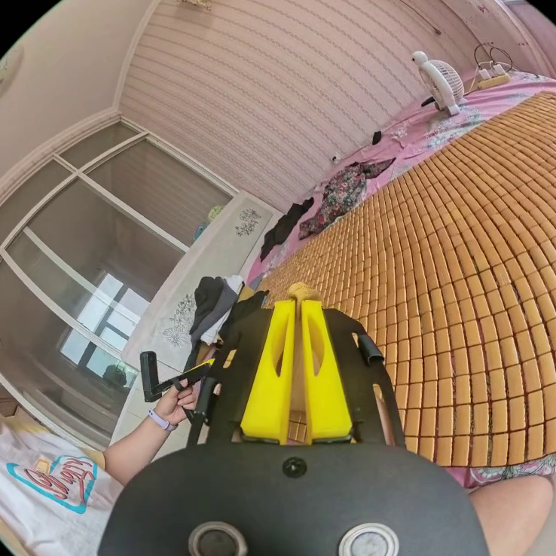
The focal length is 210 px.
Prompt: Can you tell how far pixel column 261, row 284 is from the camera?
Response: 48.5 inches

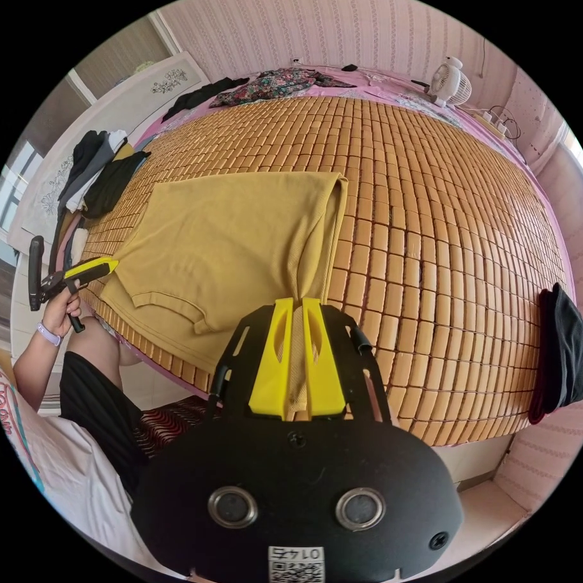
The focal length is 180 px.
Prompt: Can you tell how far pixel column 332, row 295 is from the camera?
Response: 7.5 inches

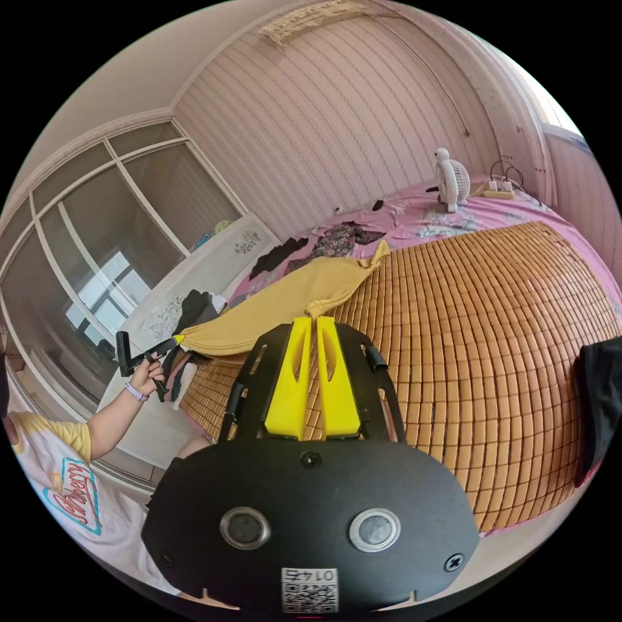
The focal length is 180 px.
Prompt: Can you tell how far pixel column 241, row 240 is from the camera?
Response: 61.2 inches

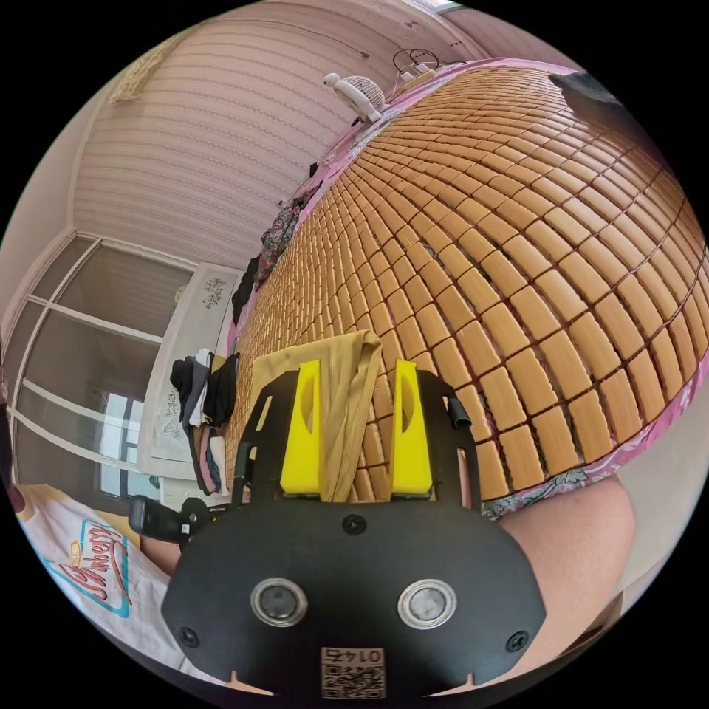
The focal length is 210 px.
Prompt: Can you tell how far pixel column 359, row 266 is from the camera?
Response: 10.0 inches

